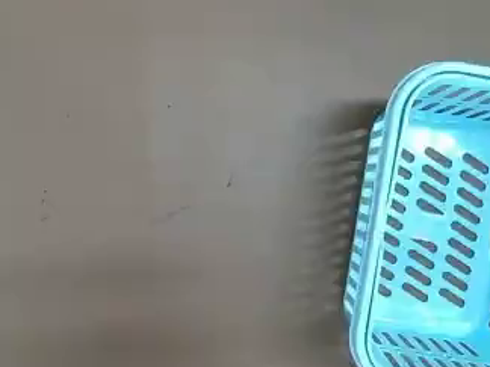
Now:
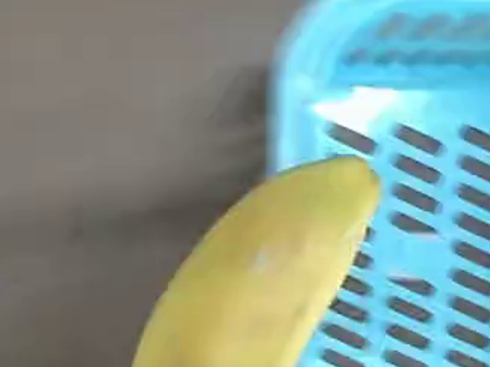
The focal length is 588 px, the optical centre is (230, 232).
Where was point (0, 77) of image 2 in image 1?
[199, 85]
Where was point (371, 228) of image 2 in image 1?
[405, 207]
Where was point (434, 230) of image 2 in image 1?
[442, 213]
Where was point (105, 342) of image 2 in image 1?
[233, 255]
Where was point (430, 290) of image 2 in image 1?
[435, 249]
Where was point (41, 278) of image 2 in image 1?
[201, 210]
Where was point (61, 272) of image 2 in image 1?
[214, 208]
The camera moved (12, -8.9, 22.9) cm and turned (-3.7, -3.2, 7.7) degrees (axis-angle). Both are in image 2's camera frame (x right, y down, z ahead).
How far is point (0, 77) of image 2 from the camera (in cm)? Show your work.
In image 1: (199, 85)
Lens distortion: small
Corrected for the turn = (199, 85) rotated by (3.7, 3.2, -7.7) degrees = (209, 48)
Parallax in x = 209 − 0 = 209 px
Pixels from centre = 209 − 230 = -21 px
Depth = (focal length × move right − pixels from centre × move ahead) / parallax = (588 × 12 − (-21) × 22.9) / 209 = (7056 − (-480.9)) / 209 = 7536.9 / 209 = 36.1 cm
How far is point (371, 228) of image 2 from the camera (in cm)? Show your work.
In image 1: (405, 207)
Lens distortion: small
Corrected for the turn = (405, 207) rotated by (3.7, 3.2, -7.7) degrees = (435, 142)
Parallax in y = 142 − 228 = -86 px
Pixels from centre = 142 − 232 = -90 px
Depth = (focal length × move down − pixels from centre × move ahead) / parallax = (588 × (-8.9) − (-90) × 22.9) / (-86) = (-5233.2 − (-2061)) / (-86) = -3172.2 / (-86) = 36.9 cm
